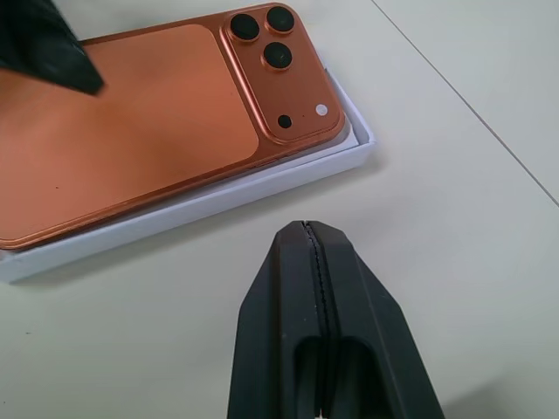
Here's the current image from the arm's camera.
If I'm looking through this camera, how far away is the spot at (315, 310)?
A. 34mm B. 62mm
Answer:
B
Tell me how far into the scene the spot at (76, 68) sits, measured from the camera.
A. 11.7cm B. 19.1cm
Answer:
A
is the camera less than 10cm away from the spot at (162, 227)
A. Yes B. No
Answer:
B
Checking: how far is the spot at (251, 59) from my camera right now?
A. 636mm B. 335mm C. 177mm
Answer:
C
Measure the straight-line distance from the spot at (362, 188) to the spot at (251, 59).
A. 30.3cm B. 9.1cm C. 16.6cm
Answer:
B
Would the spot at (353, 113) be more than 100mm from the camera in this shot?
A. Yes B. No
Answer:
A
